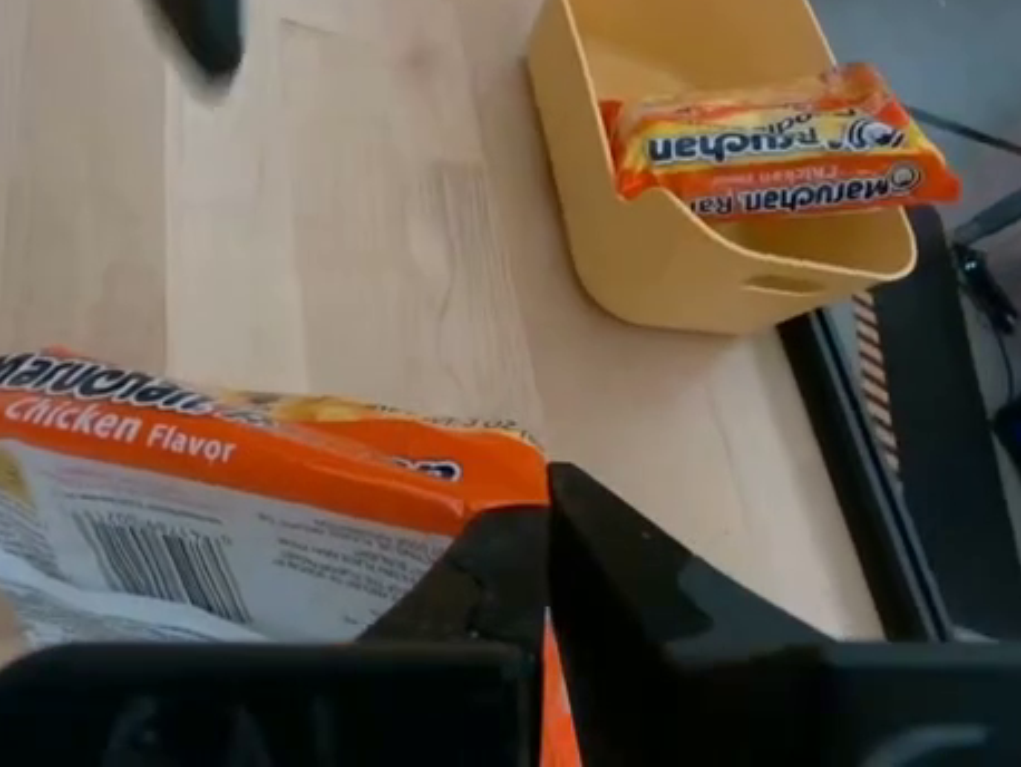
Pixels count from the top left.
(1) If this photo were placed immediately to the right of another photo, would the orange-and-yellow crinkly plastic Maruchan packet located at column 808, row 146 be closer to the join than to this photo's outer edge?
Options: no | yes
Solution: no
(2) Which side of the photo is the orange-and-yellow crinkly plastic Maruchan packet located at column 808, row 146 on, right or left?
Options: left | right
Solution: right
